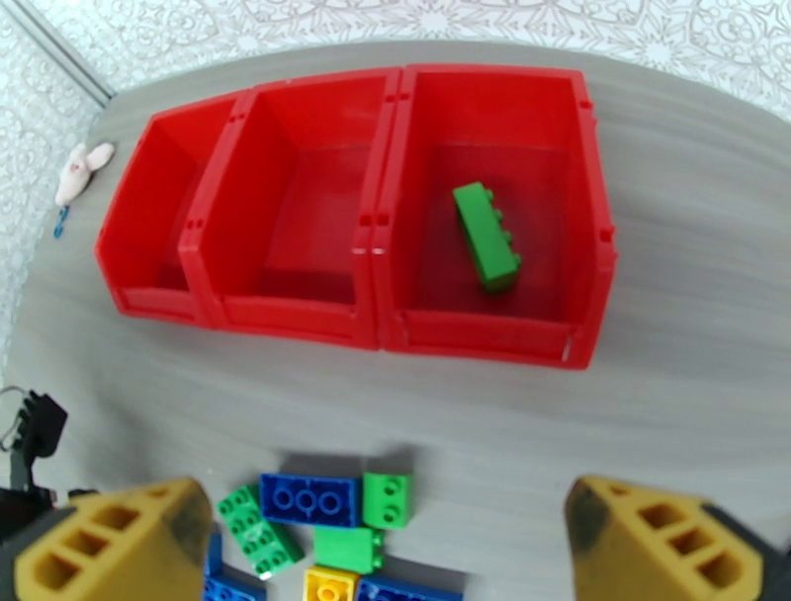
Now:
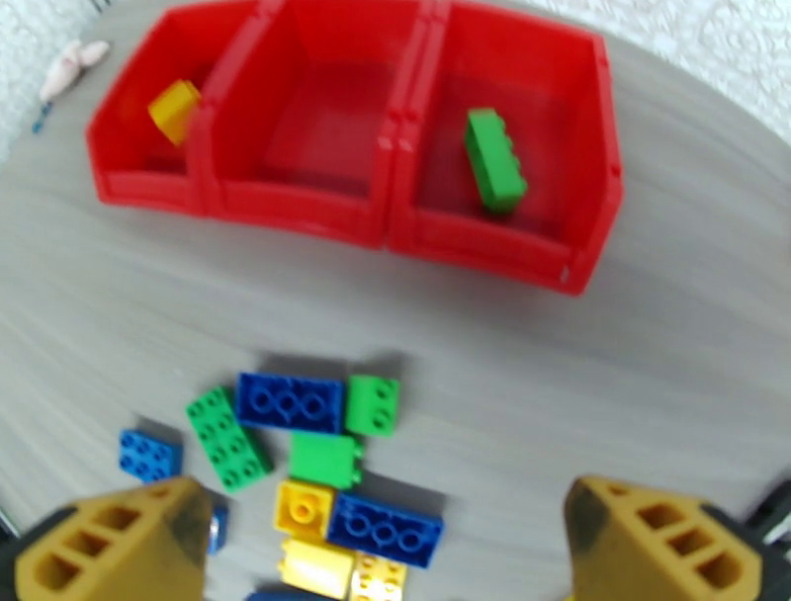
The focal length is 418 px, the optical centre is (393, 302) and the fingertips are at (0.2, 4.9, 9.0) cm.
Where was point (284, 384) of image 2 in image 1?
[302, 483]
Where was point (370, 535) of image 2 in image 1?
out of view
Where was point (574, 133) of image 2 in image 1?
[568, 189]
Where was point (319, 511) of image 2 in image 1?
[344, 594]
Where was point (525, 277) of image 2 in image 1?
[525, 361]
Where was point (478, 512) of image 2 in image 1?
[500, 587]
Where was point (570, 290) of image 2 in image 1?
[574, 366]
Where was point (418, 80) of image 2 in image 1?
[386, 174]
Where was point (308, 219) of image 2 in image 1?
[306, 328]
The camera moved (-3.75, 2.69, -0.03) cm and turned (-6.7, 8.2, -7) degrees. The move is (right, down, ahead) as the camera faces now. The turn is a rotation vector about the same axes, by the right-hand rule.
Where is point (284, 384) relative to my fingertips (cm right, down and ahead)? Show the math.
Match in image 1: (302, 483)
Lens distortion: too large to triangulate
Depth by eye ≈ 23.8 cm
Right of the camera ≈ -6.5 cm
Down from the camera ≈ 4.8 cm
Offset = (right, down, depth) − fingertips = (-6.5, 4.8, 23.8) − (0.2, 4.9, 9.0) = (-6.7, -0.1, 14.8) cm
Would the fingertips close on that exact spot? no
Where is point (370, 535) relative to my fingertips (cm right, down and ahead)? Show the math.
Match in image 1: out of view, so can't triangulate
Depth by eye ≈ 21.5 cm
Right of the camera ≈ -1.3 cm
Down from the camera ≈ 13.6 cm
Offset = (right, down, depth) − fingertips = (-1.3, 13.6, 21.5) − (0.2, 4.9, 9.0) = (-1.5, 8.7, 12.5) cm
Would the fingertips close on that exact spot? no
